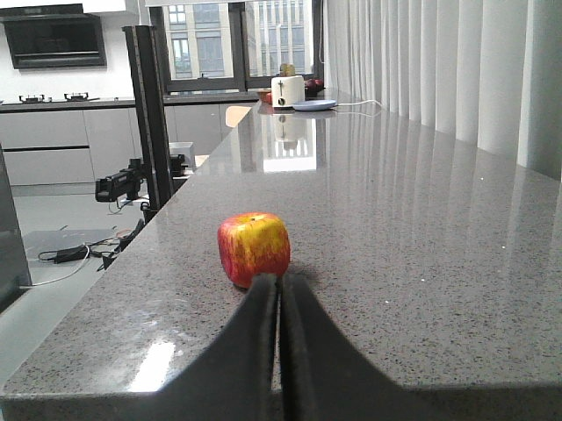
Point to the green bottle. No green bottle in view, so I can't say.
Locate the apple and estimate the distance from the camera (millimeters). <254, 249>, 391 mm
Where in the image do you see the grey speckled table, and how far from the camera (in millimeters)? <413, 263>, 452 mm
